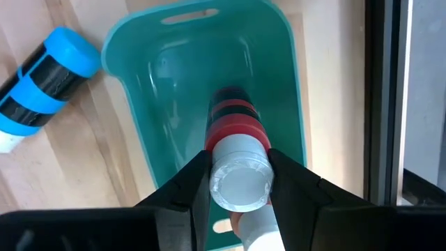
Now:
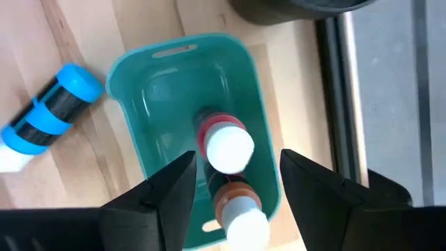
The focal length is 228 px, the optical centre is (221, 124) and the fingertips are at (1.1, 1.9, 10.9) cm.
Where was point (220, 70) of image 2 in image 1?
[244, 44]
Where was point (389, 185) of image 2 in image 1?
[427, 188]
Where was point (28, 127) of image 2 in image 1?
[12, 104]
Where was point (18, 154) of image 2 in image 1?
[6, 135]
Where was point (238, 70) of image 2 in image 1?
[271, 44]
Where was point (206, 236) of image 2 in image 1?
[219, 237]
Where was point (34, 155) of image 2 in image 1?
[24, 136]
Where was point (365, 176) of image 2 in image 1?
[401, 180]
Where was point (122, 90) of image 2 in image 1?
[123, 65]
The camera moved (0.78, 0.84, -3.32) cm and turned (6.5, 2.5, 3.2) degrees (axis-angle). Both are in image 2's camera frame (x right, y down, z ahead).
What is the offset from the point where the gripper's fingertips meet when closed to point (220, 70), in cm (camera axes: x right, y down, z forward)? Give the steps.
In image 1: (244, 44)
Lens distortion: small
Corrected for the turn = (244, 44) rotated by (-6.5, -2.5, -3.2) degrees = (230, 71)
Parallax in x = 230 - 220 = 10 px
Pixels from centre = 230 - 221 = 9 px
Depth = (focal length × move right - pixels from centre × move ahead) / parallax = (228 × 0.78 - 9 × (-3.32)) / 10 = (177.84 - (-29.88)) / 10 = 207.72 / 10 = 20.8 cm
Right of the camera = (x - centre x) × depth / focal length = (220 - 221) × 20.8 / 228 = -0.1 cm
Down from the camera = (y - centre y) × depth / focal length = (70 - 124) × 20.8 / 228 = -4.9 cm
From the fingertips = (right, down, depth) - fingertips = (-0.1, -4.9, 20.8) - (1.1, 1.9, 10.9) = (-1.2, -6.8, 9.9) cm
Between the fingers? no
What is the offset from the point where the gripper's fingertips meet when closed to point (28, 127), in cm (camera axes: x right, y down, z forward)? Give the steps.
In image 1: (12, 104)
Lens distortion: small
Corrected for the turn = (12, 104) rotated by (-6.5, -2.5, -3.2) degrees = (-7, 142)
Parallax in x = -7 - 28 = -35 px
Pixels from centre = -7 - 221 = -228 px
Depth = (focal length × move right - pixels from centre × move ahead) / parallax = (228 × 0.78 - (-228) × (-3.32)) / (-35) = (177.84 - 756.96) / (-35) = -579.12 / (-35) = 16.5 cm
Right of the camera ≈ -14.3 cm
Down from the camera ≈ 0.2 cm
From the fingertips = (right, down, depth) - fingertips = (-14.3, 0.2, 16.5) - (1.1, 1.9, 10.9) = (-15.4, -1.7, 5.6) cm
Between the fingers? no
